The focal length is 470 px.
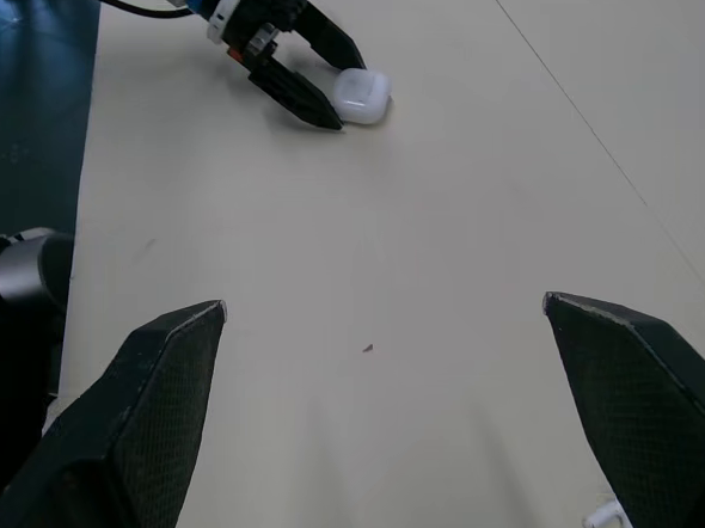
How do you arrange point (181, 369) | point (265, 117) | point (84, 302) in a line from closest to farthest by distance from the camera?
point (181, 369) → point (84, 302) → point (265, 117)

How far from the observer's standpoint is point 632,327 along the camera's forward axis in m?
0.073

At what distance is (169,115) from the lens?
35.0cm

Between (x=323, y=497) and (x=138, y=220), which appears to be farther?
(x=138, y=220)

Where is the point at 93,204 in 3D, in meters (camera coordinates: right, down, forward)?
(-0.173, -0.040, 0.309)

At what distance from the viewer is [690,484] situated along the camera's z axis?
6.1 centimetres

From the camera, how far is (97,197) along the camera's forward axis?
31.2cm

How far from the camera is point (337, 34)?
355mm

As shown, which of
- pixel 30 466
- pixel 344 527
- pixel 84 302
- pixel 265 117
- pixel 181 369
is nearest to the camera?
pixel 30 466

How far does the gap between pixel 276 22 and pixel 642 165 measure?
0.280m

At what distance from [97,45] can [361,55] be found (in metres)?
0.224

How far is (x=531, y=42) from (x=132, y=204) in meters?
0.361

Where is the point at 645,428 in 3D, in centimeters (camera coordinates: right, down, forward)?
(4.4, 2.5, 7.0)

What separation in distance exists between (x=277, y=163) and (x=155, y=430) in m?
0.280

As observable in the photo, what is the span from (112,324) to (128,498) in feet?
0.753

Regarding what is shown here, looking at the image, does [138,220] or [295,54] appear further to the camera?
[295,54]

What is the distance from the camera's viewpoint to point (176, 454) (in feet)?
0.240

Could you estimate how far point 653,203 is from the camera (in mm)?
317

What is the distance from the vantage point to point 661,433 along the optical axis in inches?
2.61

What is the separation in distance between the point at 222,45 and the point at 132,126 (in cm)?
10.9

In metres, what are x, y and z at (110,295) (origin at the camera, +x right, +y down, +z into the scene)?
(-0.142, 0.019, 0.271)

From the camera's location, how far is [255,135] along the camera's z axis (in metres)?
0.342
